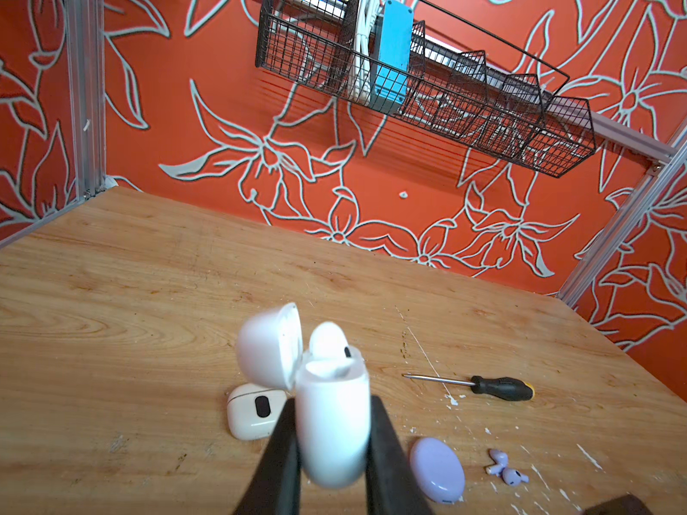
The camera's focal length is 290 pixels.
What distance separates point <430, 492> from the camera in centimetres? 26.2cm
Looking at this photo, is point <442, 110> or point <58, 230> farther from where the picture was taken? point <442, 110>
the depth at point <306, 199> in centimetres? 63.7cm
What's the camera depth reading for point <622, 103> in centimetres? 64.3cm
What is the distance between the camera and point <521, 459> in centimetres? 33.7cm
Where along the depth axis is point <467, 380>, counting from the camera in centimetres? 41.9cm
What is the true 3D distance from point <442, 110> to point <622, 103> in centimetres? 41.2cm
